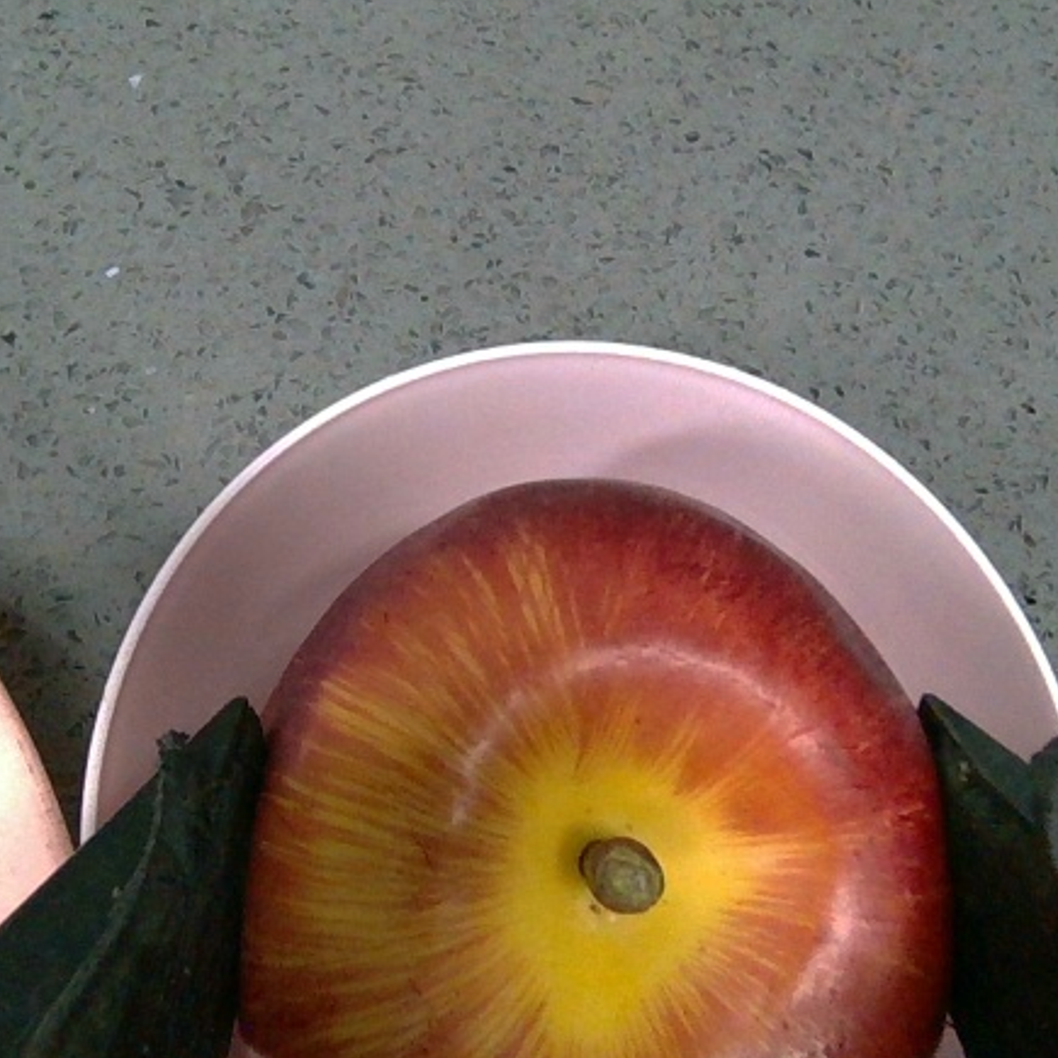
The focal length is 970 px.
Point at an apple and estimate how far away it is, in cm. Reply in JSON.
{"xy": [597, 862], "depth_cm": 8.0}
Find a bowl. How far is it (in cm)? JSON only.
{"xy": [468, 424], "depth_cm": 13.1}
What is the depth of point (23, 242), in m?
0.181
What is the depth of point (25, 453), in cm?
16.6
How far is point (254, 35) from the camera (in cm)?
20.3
